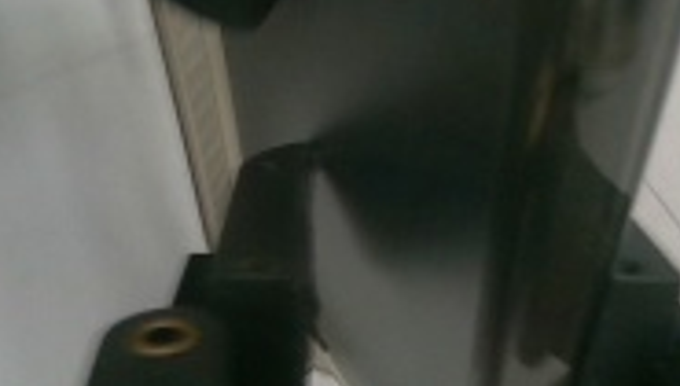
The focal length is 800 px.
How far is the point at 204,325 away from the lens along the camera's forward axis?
0.076m

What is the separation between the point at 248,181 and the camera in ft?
0.302

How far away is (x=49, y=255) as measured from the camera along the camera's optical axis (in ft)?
0.781

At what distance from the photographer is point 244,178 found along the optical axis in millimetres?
93

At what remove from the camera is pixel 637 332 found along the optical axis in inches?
2.97

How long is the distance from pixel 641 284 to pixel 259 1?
0.049 m

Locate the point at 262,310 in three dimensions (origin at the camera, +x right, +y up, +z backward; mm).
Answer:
(-8, -11, -78)

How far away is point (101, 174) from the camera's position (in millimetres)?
250

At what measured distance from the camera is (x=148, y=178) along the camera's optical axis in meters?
0.246

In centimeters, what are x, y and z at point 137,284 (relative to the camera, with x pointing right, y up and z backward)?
(-5.7, -2.6, -22.8)

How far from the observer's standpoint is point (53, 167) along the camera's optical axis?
0.255 meters

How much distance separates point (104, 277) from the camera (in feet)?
0.758

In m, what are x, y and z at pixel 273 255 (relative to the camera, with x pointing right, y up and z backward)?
(-0.007, -0.006, -0.081)
